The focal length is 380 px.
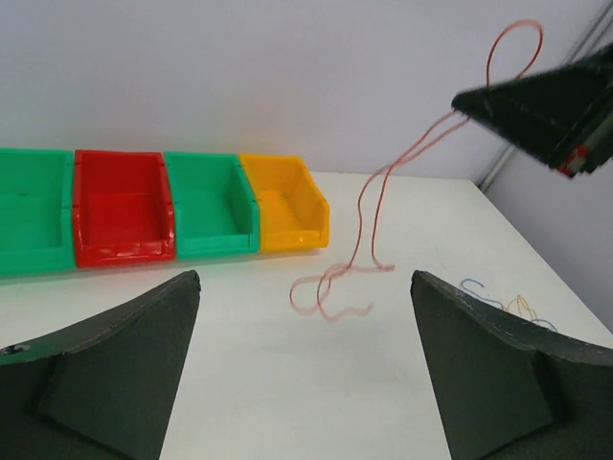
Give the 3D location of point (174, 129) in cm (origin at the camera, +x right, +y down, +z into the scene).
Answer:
(-23.5, -18.7, 65.9)

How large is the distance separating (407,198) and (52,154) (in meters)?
0.669

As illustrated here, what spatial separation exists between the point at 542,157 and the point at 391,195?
1.925ft

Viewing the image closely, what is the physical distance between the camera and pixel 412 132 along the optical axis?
83.4 cm

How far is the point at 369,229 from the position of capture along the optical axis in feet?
2.383

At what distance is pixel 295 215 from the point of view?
2.255 ft

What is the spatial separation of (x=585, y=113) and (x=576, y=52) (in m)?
0.749

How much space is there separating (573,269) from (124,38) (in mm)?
965

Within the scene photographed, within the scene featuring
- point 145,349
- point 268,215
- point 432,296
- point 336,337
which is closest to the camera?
point 145,349

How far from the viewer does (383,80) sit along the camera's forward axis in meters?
0.716

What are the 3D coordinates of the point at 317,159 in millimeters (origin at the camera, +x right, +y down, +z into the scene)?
(19, -164, 805)

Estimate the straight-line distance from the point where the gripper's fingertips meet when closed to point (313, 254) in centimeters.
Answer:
48.6

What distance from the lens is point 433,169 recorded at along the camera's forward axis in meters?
0.939

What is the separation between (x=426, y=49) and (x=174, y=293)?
2.403ft

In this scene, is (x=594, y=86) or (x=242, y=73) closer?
(x=594, y=86)

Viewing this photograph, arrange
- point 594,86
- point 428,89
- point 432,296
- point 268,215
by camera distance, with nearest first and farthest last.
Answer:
point 432,296
point 594,86
point 268,215
point 428,89

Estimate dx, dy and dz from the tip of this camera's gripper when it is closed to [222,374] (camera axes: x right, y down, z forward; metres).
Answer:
(-0.101, 0.147, 0.296)

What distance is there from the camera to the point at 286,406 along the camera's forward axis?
440mm

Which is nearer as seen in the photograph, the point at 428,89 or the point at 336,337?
the point at 336,337

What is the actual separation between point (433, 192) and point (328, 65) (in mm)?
410

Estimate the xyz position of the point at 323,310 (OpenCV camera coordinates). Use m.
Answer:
(0.022, 0.110, 0.556)

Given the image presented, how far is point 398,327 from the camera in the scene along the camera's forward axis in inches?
22.58

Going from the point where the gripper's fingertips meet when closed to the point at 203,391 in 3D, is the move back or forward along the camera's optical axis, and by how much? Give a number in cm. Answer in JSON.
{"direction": "forward", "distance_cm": 27.7}

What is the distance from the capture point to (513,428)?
0.249 ft

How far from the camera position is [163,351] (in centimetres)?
11.3

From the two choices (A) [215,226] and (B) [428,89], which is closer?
(A) [215,226]

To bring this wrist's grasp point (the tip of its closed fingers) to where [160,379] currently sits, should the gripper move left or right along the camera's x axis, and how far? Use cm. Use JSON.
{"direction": "left", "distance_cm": 4.2}
